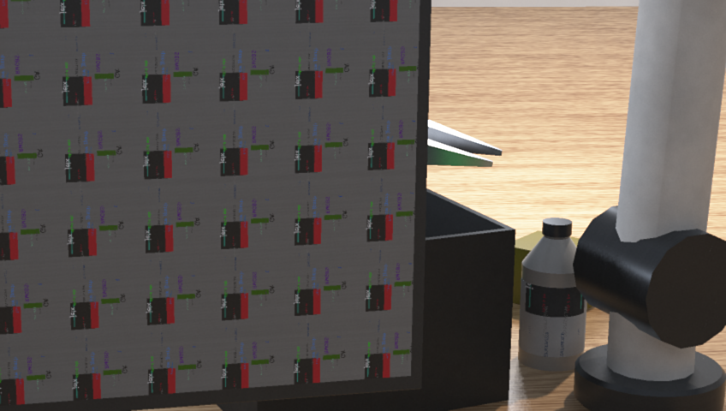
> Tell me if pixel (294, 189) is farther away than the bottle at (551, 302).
No
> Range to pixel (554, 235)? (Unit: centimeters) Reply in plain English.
About 153 cm.
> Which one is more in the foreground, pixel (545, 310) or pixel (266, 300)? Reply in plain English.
Pixel (266, 300), it seems.
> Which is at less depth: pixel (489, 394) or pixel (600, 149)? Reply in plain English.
It looks like pixel (489, 394) is nearer.
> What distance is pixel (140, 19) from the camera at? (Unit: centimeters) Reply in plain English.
Around 106 cm.
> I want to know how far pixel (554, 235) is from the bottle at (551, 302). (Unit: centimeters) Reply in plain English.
About 7 cm, straight-line.
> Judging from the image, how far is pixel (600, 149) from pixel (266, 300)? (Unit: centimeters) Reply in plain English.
Around 153 cm, point to point.
